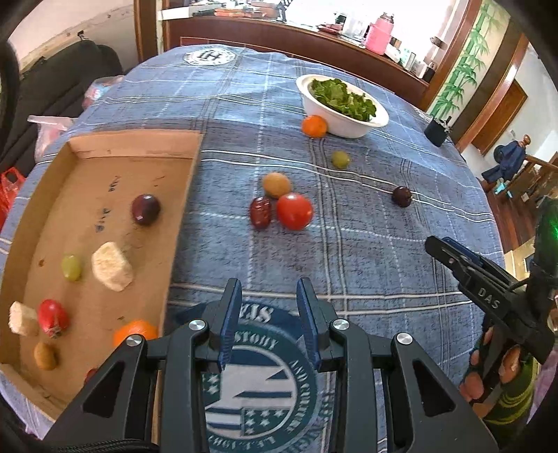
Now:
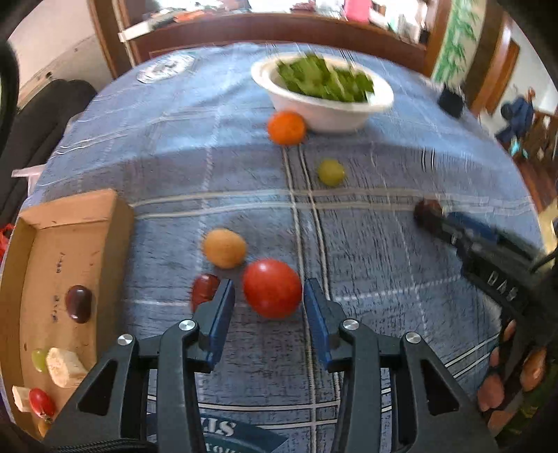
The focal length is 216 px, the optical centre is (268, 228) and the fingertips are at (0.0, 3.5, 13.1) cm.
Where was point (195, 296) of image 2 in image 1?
[253, 212]
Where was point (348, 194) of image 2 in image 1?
[349, 175]
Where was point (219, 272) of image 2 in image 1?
[269, 199]
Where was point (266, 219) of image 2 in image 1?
[300, 176]
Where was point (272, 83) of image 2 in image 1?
[309, 93]
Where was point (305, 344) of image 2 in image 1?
[323, 252]
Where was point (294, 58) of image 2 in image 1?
[322, 77]
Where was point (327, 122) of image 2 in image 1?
[341, 129]
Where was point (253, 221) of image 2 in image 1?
[291, 175]
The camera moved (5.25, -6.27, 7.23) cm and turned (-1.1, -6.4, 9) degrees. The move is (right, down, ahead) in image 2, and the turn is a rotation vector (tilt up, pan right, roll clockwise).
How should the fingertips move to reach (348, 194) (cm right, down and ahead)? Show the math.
Match in image 1: (349, 175)
Lens distortion: too large to triangulate
Depth by eye ≈ 16.6 cm
Right of the camera ≈ 6.6 cm
Down from the camera ≈ -2.8 cm
Offset = (right, down, depth) − fingertips = (6.6, -2.8, 16.6) − (0.0, 3.5, 13.1) = (6.6, -6.3, 3.5) cm
Between the fingers? no
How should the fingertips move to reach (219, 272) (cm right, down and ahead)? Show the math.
Match in image 1: (269, 199)
Lens distortion: small
Corrected for the turn = (269, 199) rotated by (1.1, 6.4, -9) degrees = (288, 193)
Parallax in y = 193 − 272 = -79 px
Pixels from centre = 193 − 228 = -35 px
Depth = (focal length × move down − pixels from centre × move ahead) ÷ parallax = (216 × (-6.27) − (-35) × 7.23) ÷ (-79) = (-1354.32 − (-253.05)) ÷ (-79) = -1101.27 ÷ (-79) = 13.9 cm
Right of the camera ≈ -3.3 cm
Down from the camera ≈ 2.9 cm
Offset = (right, down, depth) − fingertips = (-3.3, 2.9, 13.9) − (0.0, 3.5, 13.1) = (-3.3, -0.6, 0.8) cm
Between the fingers? maybe
